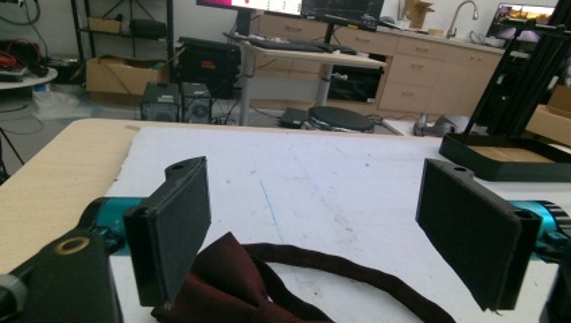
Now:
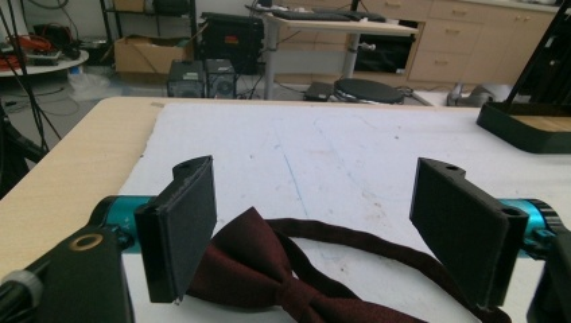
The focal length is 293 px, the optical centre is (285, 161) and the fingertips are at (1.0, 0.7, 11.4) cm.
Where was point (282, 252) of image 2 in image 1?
[258, 276]
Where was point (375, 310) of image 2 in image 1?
out of view
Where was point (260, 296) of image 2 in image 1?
[236, 321]
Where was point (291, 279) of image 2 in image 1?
[267, 303]
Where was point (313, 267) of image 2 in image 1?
[288, 291]
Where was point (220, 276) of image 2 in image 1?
[195, 302]
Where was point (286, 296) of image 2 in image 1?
[262, 320]
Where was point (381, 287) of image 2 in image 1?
[353, 309]
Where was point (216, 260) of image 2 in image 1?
[192, 286]
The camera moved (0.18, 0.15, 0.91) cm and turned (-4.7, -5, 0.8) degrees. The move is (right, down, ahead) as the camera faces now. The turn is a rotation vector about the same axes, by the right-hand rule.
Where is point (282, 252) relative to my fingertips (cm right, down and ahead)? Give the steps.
Match in image 1: (258, 276)
Lens distortion: small
Without the rotation = (258, 276) rotated by (4.7, 5, -0.8) degrees = (285, 249)
Parallax in x = 285 − 282 = 3 px, too small to triangulate
Depth ≈ 15.4 cm
Right of the camera = (x − centre x) × depth / focal length = (282 − 285) × 15.4 / 293 = -0.2 cm
Down from the camera = (y − centre y) × depth / focal length = (252 − 161) × 15.4 / 293 = 4.8 cm
Offset = (right, down, depth) − fingertips = (-0.2, 4.8, 15.4) − (1.0, 0.7, 11.4) = (-1.2, 4.1, 4.0) cm
Between the fingers? no
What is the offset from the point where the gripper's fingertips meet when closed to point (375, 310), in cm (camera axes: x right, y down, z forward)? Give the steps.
Match in image 1: out of view, so can't triangulate
Depth ≈ 11.4 cm
Right of the camera = (x − centre x) × depth / focal length = (375 − 285) × 11.4 / 293 = 3.5 cm
Down from the camera = (y − centre y) × depth / focal length = (310 − 161) × 11.4 / 293 = 5.8 cm
Offset = (right, down, depth) − fingertips = (3.5, 5.8, 11.4) − (1.0, 0.7, 11.4) = (2.5, 5.1, 0.0) cm
Between the fingers? no
